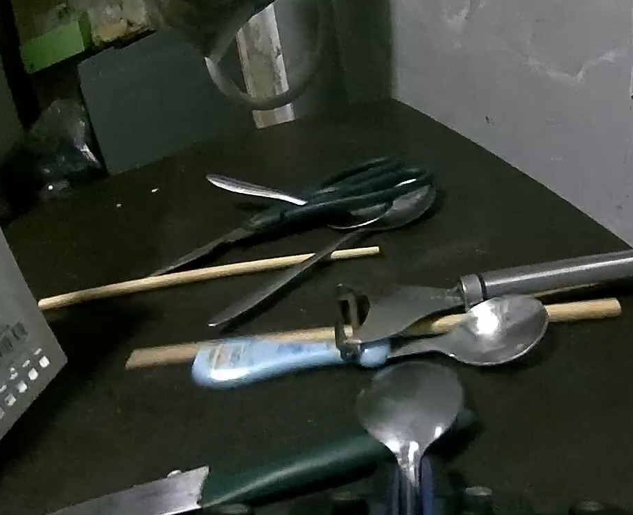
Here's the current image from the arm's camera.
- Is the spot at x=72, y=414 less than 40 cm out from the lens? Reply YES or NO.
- YES
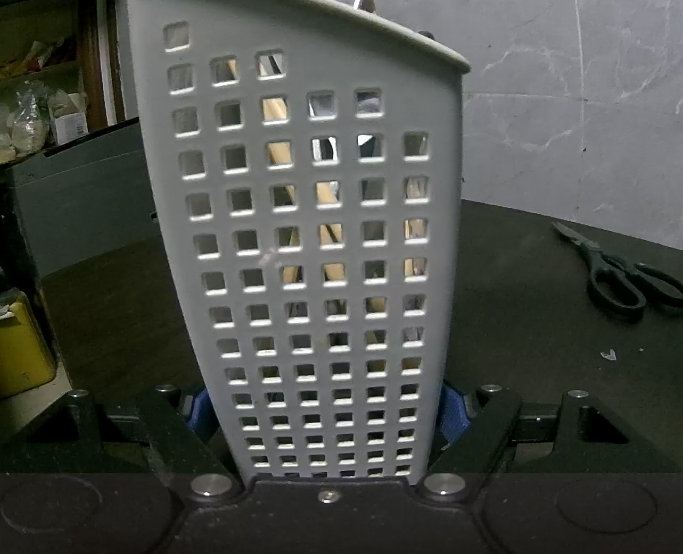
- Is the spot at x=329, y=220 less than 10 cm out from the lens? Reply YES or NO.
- YES
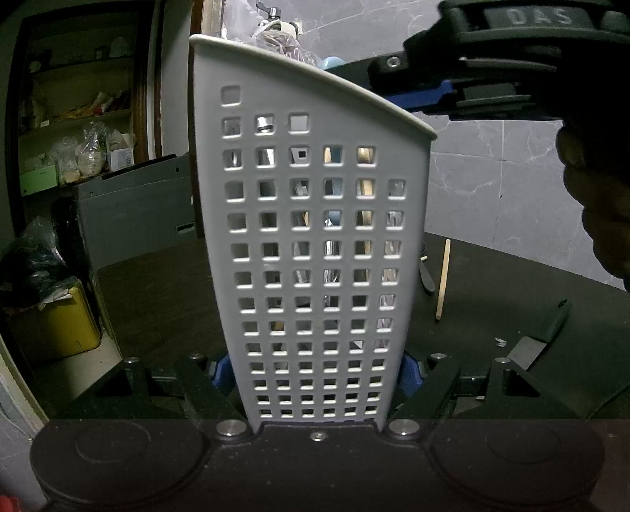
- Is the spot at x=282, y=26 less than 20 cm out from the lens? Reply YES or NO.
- NO
